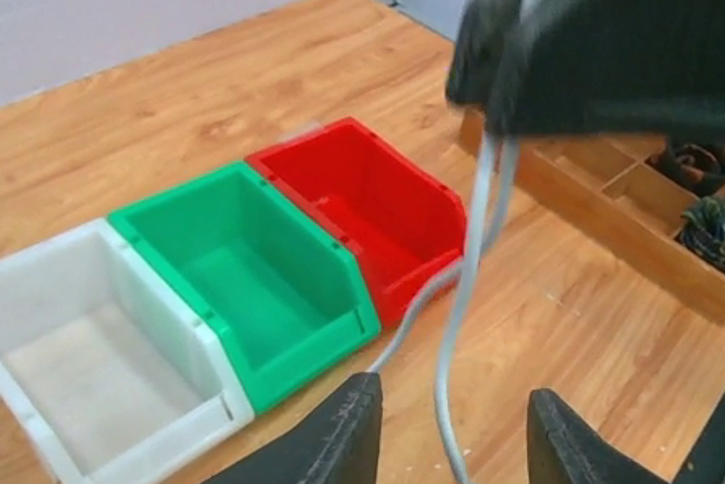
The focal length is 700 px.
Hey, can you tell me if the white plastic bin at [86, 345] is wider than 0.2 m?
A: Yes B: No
B

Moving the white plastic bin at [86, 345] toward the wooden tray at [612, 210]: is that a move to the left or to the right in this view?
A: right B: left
A

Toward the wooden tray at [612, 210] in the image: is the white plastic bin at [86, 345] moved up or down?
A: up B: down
A

